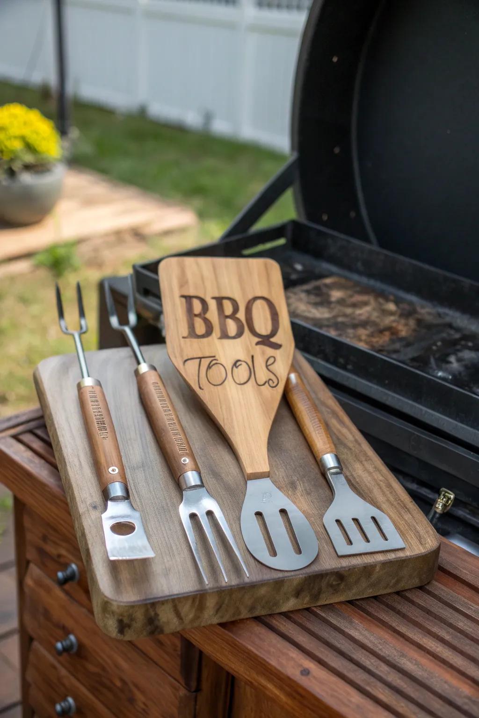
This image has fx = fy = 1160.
Q1. Depth of the metal grill spatula at x=346, y=504 from the viewer? (Unit: metres) No need to be exact. Tell me briefly.
A1. About 1.2 meters.

Q2. Check whether the width of the wooden handle at x=166, y=423 is under 0.016 meters. Reply YES or NO.
A2. NO

Q3. how far between the wooden handle at x=166, y=423 and the metal grill spatula at x=346, y=504
(Unit: metres) No need to be exact. Tell me briefly.
A3. It's about 0.2 meters.

Q4. Give me the range from the camera to the wooden spatula at x=239, y=380. (Unit: metres) No need to be exact. Tell me briefly.
A4. Depth: 1.3 meters.

